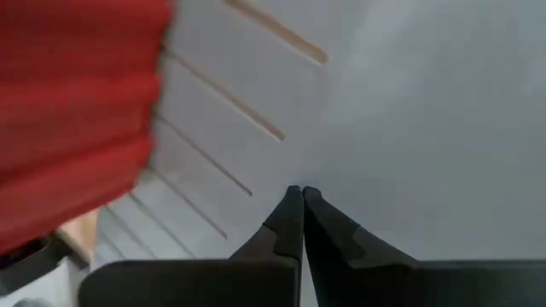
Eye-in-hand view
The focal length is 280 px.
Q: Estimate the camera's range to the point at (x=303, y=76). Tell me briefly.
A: Roughly 13 cm.
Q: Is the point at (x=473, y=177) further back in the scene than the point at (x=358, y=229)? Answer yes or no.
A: yes
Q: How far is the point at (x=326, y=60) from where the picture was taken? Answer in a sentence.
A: That's 13 cm.
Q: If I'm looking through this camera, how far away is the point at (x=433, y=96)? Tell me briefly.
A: Estimated at 11 cm.
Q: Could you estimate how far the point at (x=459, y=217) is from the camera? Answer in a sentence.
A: It's about 12 cm away.
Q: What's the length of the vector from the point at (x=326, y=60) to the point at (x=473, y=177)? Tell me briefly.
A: Around 8 cm.
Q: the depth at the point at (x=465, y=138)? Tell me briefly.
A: About 11 cm.
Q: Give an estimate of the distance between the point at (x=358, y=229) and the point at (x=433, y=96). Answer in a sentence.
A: It's about 7 cm.
